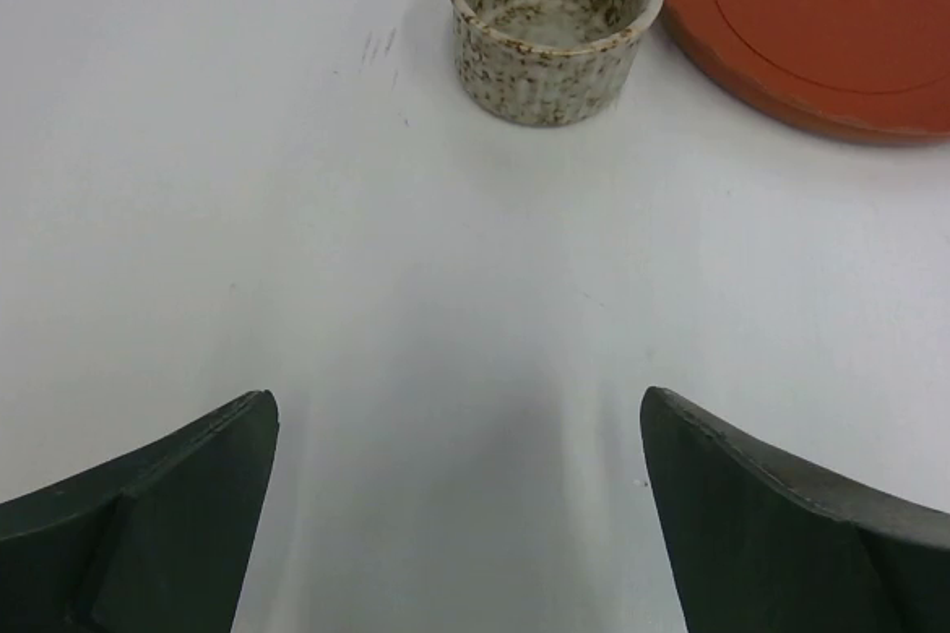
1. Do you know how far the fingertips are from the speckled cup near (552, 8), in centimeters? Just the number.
18.0
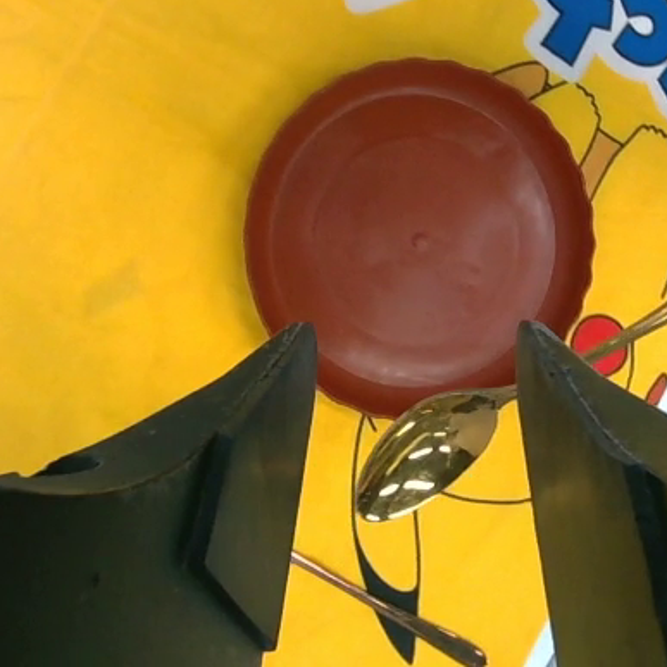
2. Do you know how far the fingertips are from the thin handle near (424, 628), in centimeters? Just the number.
26.3
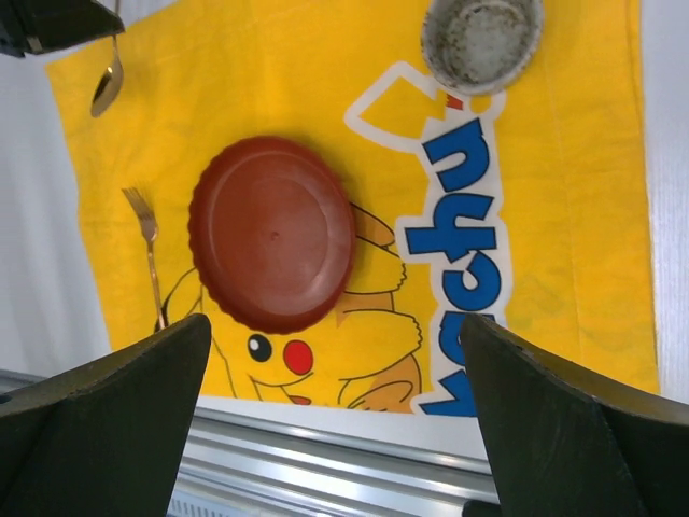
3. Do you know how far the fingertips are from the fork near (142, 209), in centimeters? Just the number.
37.5
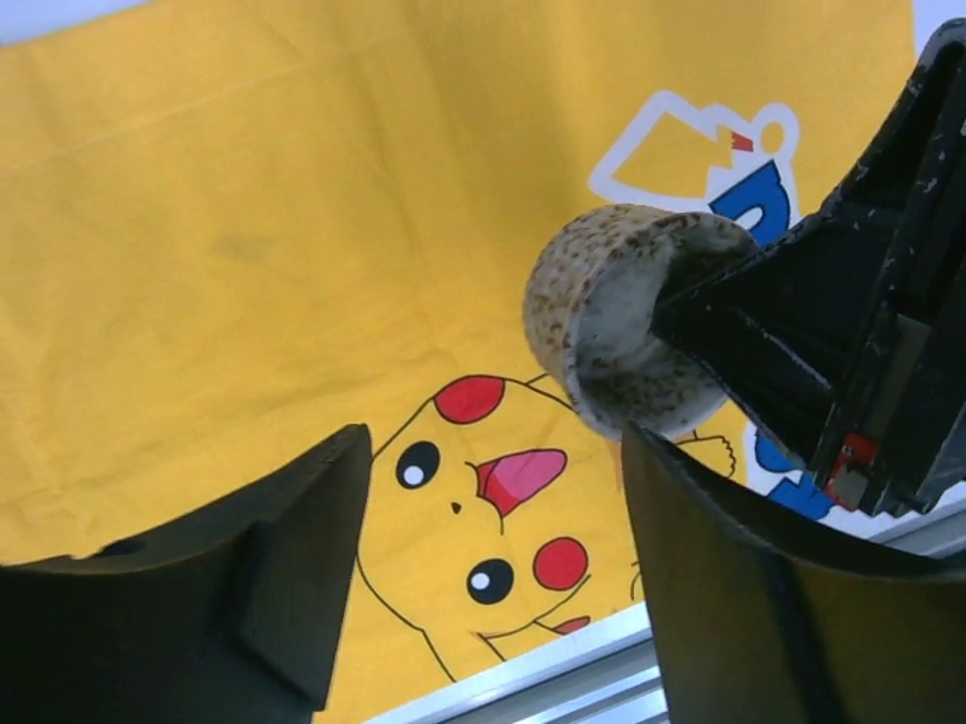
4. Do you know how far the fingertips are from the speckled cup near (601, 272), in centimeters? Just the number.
5.2
